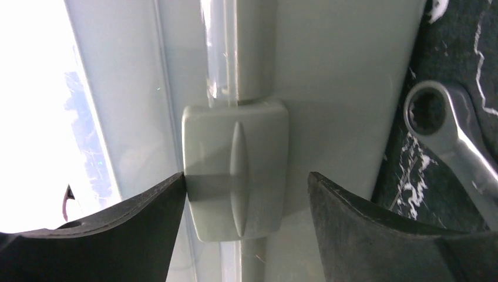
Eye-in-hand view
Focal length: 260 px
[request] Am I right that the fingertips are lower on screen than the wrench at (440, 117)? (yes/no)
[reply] yes
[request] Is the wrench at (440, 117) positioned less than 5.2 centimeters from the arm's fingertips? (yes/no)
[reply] no
